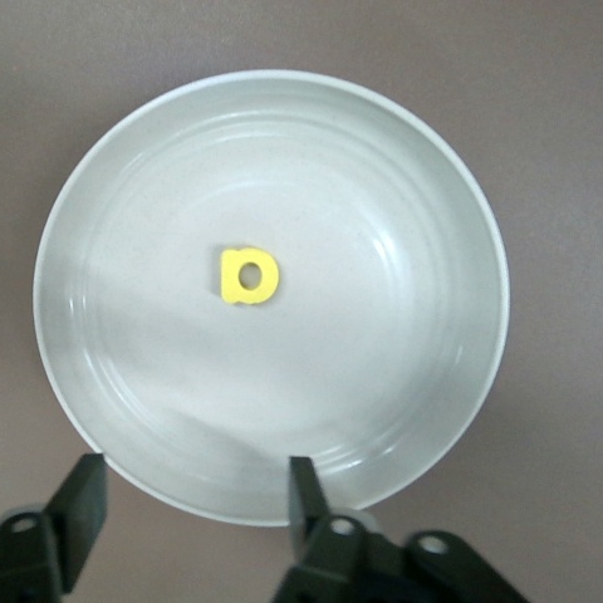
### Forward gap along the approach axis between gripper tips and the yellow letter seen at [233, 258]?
The yellow letter seen at [233, 258]: 59 millimeters.

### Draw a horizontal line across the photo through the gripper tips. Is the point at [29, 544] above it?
No.

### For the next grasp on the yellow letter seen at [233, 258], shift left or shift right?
Hmm, right.

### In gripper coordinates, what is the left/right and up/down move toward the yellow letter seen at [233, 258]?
Move 12 millimeters right and 73 millimeters up.

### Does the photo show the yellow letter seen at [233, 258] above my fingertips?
Yes.

